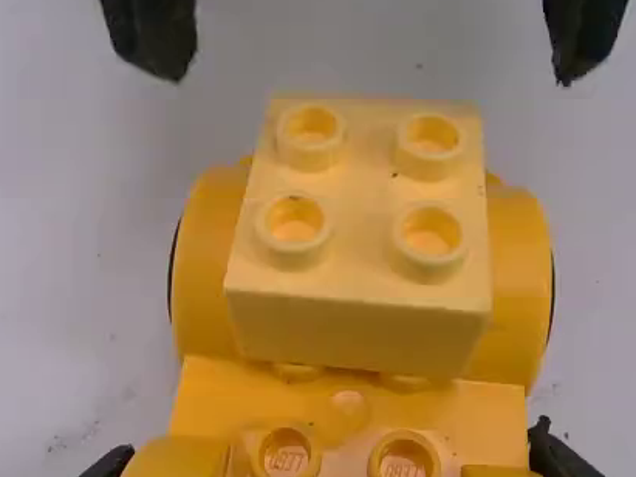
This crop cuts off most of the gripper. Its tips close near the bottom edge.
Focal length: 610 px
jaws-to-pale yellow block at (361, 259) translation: 0 centimeters right / 4 centimeters up / 0 centimeters back
